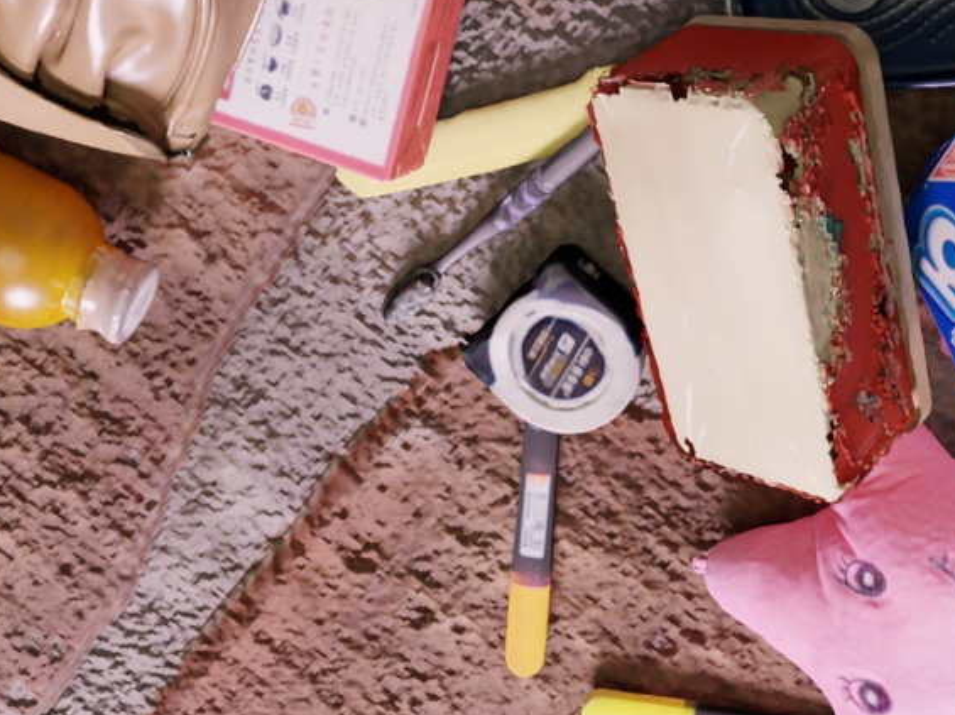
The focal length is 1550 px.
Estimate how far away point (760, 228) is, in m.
0.52
